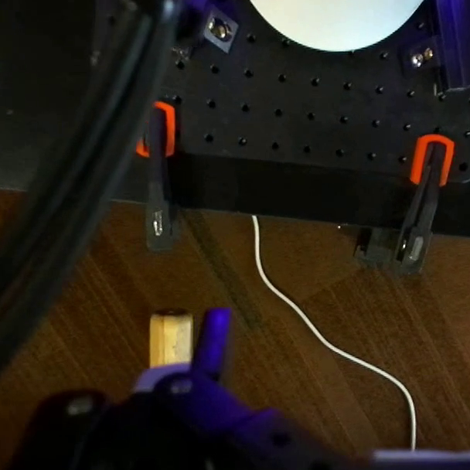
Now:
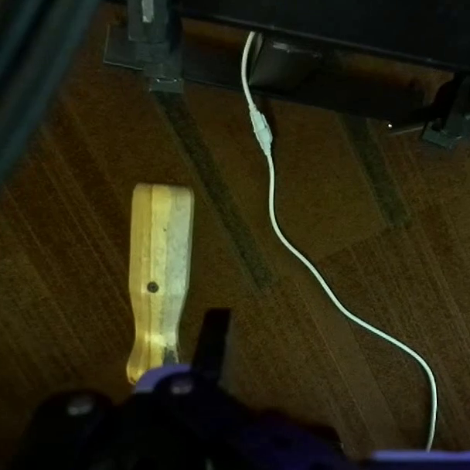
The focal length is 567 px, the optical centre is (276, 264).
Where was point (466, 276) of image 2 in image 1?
[434, 306]
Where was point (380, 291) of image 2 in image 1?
[359, 325]
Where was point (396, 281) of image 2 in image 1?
[373, 315]
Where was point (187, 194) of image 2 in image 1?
[188, 318]
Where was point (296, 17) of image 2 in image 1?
[254, 206]
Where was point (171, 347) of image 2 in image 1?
hidden
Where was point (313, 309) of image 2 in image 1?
[300, 344]
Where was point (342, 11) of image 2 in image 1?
[285, 200]
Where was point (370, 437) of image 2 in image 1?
[358, 455]
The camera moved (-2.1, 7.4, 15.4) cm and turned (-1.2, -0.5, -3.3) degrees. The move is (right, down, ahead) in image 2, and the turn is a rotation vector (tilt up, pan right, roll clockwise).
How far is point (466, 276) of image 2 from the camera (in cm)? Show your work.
In image 1: (434, 306)
Lens distortion: small
Corrected for the turn = (434, 306) rotated by (1.2, 0.5, 3.3) degrees = (437, 303)
Disparity in x = 437 - 466 = -29 px
Pixels from centre = 437 - 276 = 161 px
Depth = (focal length · move right - pixels from centre · move ahead) / disparity = (567 · (-2.1) - 161 · 15.4) / (-29) = (-1190.7 - 2479.4) / (-29) = -3670.1 / (-29) = 126.6 cm
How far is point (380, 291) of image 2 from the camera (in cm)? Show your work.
In image 1: (359, 325)
Lens distortion: small
Corrected for the turn = (359, 325) rotated by (1.2, 0.5, 3.3) degrees = (361, 318)
Disparity in y = 318 - 291 = 27 px
Pixels from centre = 318 - 264 = 54 px
Depth = (focal length · move down - pixels from centre · move ahead) / disparity = (567 · 7.4 - 54 · 15.4) / 27 = (4195.8 - 831.6) / 27 = 3364.2 / 27 = 124.6 cm
